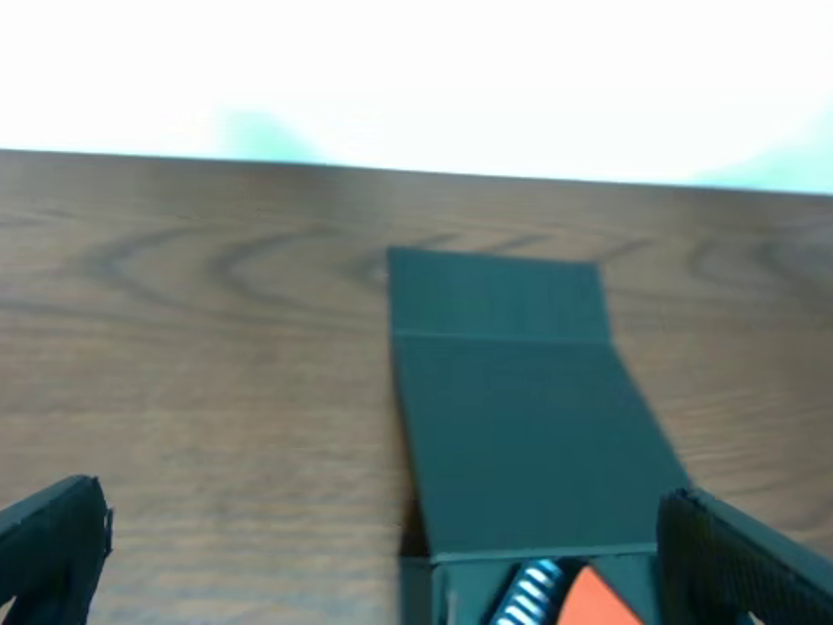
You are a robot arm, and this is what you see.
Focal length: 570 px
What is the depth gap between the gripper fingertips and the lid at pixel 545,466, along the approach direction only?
Approx. 0.23m.
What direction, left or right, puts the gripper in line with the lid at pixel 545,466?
Right, that's it.
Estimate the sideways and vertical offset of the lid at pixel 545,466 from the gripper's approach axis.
Move 0.11m to the right and 0.19m down.
